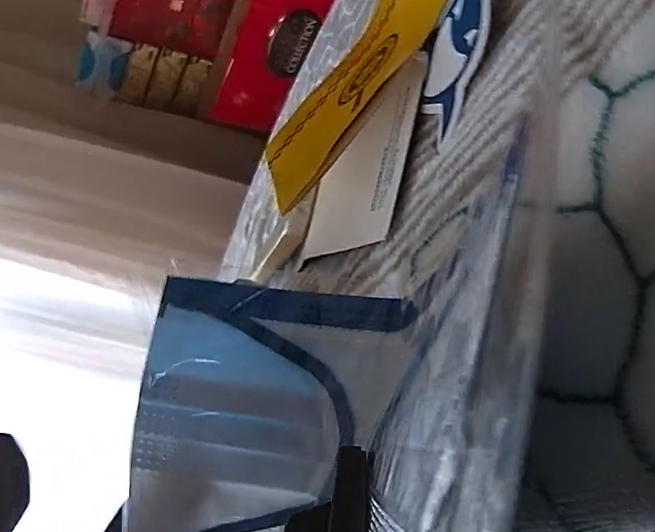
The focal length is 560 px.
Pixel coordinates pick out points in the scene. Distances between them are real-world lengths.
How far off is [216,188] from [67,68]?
0.45 meters

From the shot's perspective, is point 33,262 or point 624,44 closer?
point 624,44

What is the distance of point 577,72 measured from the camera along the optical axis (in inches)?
3.57

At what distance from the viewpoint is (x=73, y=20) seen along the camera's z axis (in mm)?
1038

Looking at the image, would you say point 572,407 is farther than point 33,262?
No

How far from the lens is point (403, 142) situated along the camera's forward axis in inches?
6.58

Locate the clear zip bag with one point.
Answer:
(455, 441)

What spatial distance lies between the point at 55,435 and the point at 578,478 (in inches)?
33.25

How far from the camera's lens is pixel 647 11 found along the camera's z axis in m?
0.07

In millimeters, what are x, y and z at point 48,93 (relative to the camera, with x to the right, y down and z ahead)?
(-516, -326, 901)

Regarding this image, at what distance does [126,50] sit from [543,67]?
3.108 ft

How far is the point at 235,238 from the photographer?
1.812 feet

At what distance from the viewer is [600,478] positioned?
63 mm

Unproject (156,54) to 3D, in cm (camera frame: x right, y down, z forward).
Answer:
(-30.2, -37.4, 89.7)

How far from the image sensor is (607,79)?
82 mm

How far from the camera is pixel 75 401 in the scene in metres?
0.76

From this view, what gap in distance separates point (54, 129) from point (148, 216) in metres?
0.26

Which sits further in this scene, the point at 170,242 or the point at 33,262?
the point at 170,242
